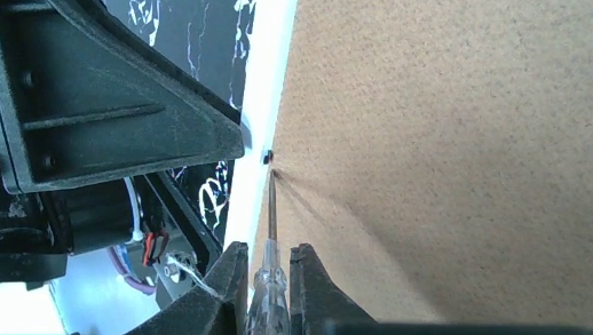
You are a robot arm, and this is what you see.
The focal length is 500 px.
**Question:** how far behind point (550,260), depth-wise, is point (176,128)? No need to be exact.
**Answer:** 74 mm, approximately.

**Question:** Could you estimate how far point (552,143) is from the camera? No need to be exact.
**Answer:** 116 mm from the camera.

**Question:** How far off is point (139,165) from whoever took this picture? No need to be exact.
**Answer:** About 190 mm from the camera.

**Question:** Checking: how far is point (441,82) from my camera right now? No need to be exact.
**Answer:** I'd estimate 137 mm.

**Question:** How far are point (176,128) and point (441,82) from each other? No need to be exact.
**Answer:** My estimate is 104 mm.

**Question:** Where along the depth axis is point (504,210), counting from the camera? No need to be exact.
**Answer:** About 128 mm.

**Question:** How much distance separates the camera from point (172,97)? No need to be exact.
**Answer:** Estimated at 190 mm.

